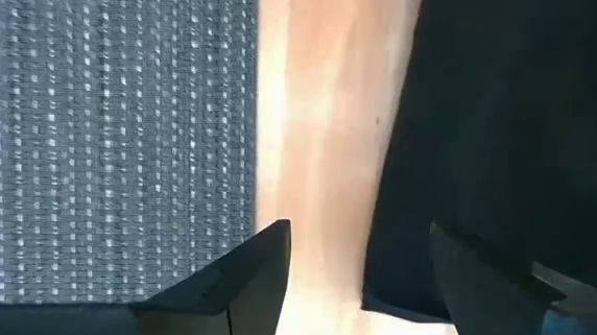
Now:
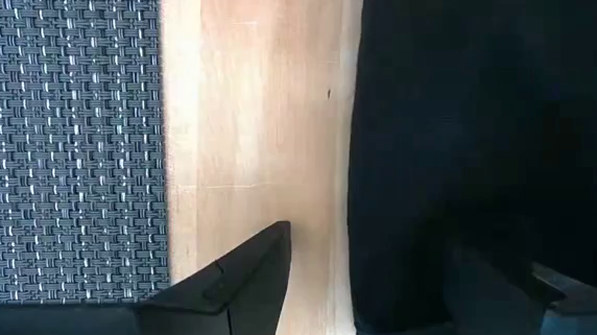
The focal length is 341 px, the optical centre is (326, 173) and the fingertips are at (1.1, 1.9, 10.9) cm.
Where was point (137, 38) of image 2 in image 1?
[240, 80]
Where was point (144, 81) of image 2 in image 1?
[244, 111]
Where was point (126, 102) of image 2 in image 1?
[230, 126]
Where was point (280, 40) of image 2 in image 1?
[342, 81]
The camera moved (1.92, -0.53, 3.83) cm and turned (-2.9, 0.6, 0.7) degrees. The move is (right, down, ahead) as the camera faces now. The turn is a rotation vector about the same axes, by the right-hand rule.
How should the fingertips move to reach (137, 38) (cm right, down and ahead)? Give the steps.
In image 1: (240, 80)
Lens distortion: small
Without the rotation = (240, 80) rotated by (2.9, -0.6, -0.7) degrees = (234, 62)
Shift in x = 234 - 137 = 97 px
Pixels from centre = 234 - 326 = -92 px
Depth = (focal length * move right - pixels from centre * move ahead) / shift = (341 * 1.92 - (-92) * 3.83) / 97 = (654.72 - (-352.36)) / 97 = 1007.08 / 97 = 10.4 cm
Right of the camera = (x - centre x) * depth / focal length = (137 - 326) * 10.4 / 341 = -5.8 cm
Down from the camera = (y - centre y) * depth / focal length = (38 - 173) * 10.4 / 341 = -4.1 cm
Offset = (right, down, depth) - fingertips = (-5.8, -4.1, 10.4) - (1.1, 1.9, 10.9) = (-6.9, -6.0, -0.5) cm
Between the fingers? no
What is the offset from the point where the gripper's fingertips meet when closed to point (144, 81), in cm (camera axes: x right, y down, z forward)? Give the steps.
In image 1: (244, 111)
Lens distortion: small
Without the rotation = (244, 111) rotated by (2.9, -0.6, -0.7) degrees = (238, 94)
Shift in x = 238 - 144 = 94 px
Pixels from centre = 238 - 326 = -88 px
Depth = (focal length * move right - pixels from centre * move ahead) / shift = (341 * 1.92 - (-88) * 3.83) / 94 = (654.72 - (-337.04)) / 94 = 991.76 / 94 = 10.6 cm
Right of the camera = (x - centre x) * depth / focal length = (144 - 326) * 10.6 / 341 = -5.7 cm
Down from the camera = (y - centre y) * depth / focal length = (81 - 173) * 10.6 / 341 = -2.9 cm
Offset = (right, down, depth) - fingertips = (-5.7, -2.9, 10.6) - (1.1, 1.9, 10.9) = (-6.8, -4.8, -0.3) cm
Between the fingers? no
